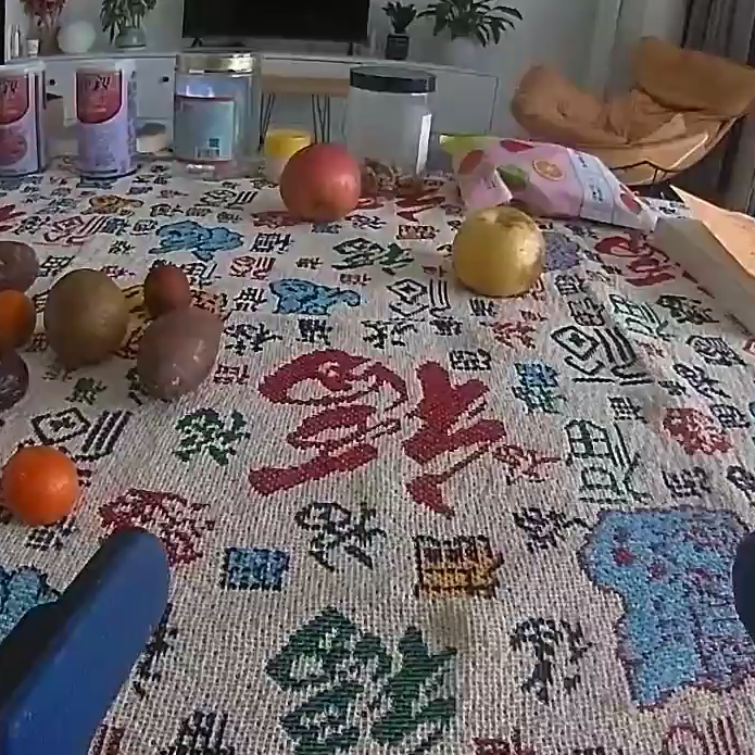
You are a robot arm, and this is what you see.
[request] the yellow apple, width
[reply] About 0.062 meters
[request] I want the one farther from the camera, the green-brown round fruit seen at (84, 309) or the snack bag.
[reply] The snack bag
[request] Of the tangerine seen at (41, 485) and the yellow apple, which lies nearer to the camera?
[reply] The tangerine
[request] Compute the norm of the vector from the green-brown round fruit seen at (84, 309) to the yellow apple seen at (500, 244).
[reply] About 0.263 meters
